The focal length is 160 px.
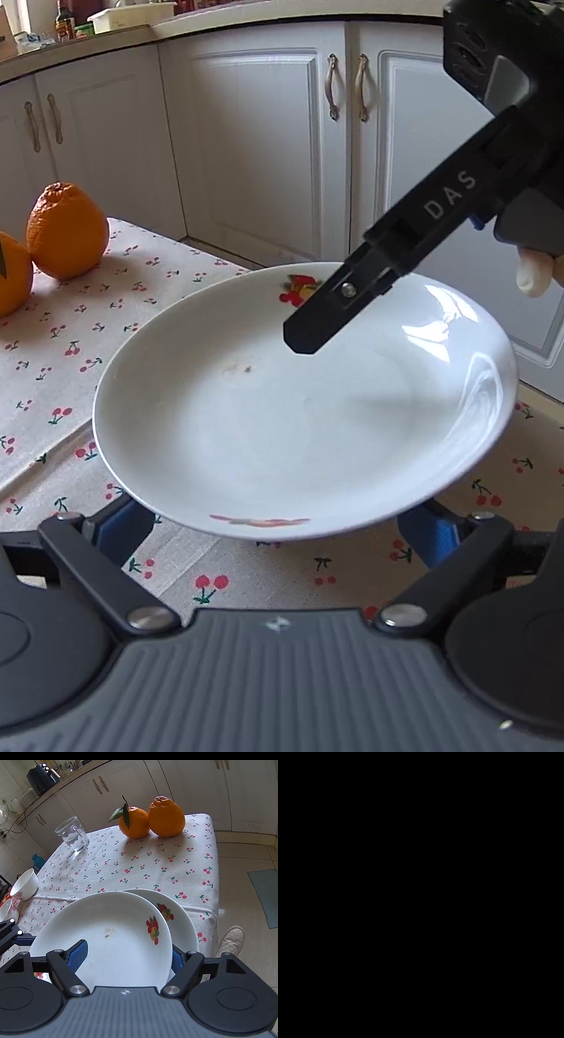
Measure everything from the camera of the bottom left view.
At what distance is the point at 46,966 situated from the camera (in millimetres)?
76

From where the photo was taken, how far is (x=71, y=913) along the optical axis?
0.18 metres

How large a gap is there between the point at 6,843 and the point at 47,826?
53.9cm

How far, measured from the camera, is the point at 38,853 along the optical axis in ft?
5.38

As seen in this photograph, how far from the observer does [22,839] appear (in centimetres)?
140.4

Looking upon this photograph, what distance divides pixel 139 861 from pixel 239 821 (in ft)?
3.13

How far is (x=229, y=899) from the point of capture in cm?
75.5

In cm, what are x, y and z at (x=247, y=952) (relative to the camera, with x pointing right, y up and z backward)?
(49.2, -22.8, -56.4)

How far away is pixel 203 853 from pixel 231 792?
0.84 meters

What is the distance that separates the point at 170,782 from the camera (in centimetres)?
78.7

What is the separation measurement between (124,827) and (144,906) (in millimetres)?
258

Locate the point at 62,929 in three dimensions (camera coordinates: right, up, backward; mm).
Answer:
(-96, -38, -183)

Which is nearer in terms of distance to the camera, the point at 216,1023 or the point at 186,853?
the point at 216,1023

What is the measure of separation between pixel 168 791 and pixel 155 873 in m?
0.88

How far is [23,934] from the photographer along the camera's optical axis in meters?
0.18

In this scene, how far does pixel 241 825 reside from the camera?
2.745 feet

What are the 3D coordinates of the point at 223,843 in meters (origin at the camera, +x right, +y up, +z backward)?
(0.615, 0.400, -0.992)

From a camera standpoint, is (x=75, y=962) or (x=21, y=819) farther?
(x=21, y=819)

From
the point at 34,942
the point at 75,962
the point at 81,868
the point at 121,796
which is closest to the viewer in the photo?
the point at 75,962

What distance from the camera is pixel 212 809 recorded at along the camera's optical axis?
844 millimetres

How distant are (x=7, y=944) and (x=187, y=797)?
1101mm

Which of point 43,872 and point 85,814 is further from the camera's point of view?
point 85,814

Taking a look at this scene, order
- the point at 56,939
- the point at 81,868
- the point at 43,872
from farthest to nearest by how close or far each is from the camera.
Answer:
the point at 43,872
the point at 81,868
the point at 56,939
